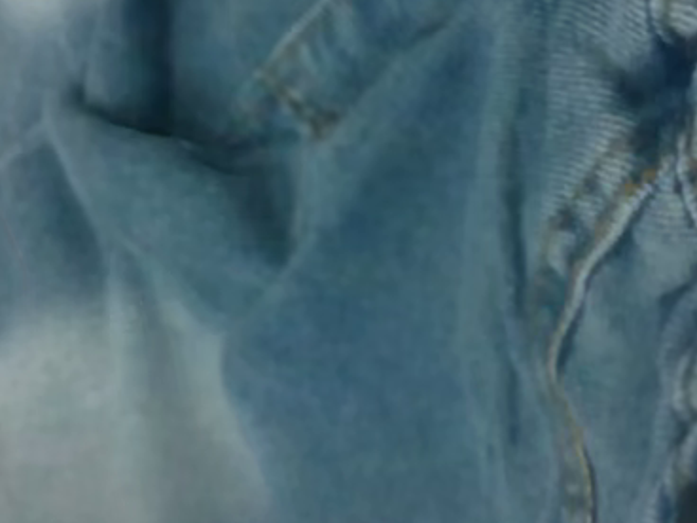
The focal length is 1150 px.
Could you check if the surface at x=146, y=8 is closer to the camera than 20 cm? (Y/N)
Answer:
N
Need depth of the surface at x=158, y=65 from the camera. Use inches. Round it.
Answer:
13 in
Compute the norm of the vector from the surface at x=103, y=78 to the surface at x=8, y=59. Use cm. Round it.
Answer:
9 cm
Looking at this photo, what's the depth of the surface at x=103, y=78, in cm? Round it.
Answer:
33 cm
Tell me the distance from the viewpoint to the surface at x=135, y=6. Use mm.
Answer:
325 mm
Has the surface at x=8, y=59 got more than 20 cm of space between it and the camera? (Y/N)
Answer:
Y
